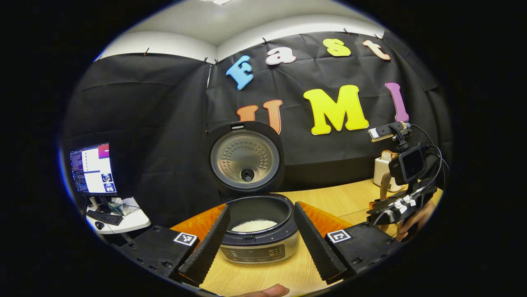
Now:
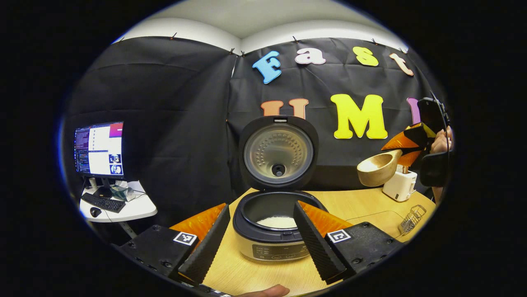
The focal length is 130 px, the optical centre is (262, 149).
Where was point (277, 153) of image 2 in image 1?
[243, 158]
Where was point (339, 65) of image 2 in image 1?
[310, 60]
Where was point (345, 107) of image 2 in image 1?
[319, 101]
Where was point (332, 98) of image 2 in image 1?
[305, 95]
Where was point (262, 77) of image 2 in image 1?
[236, 83]
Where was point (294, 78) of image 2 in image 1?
[267, 80]
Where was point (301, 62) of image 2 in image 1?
[272, 63]
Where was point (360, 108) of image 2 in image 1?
[335, 100]
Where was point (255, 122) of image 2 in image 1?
[215, 132]
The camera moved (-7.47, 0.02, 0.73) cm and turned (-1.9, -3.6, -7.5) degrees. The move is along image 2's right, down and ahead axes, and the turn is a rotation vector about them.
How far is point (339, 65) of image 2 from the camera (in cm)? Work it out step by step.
In image 1: (310, 60)
Lens distortion: too large to triangulate
Depth ≈ 55.6 cm
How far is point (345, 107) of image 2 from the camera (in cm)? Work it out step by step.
In image 1: (319, 101)
Lens distortion: too large to triangulate
Depth ≈ 58.9 cm
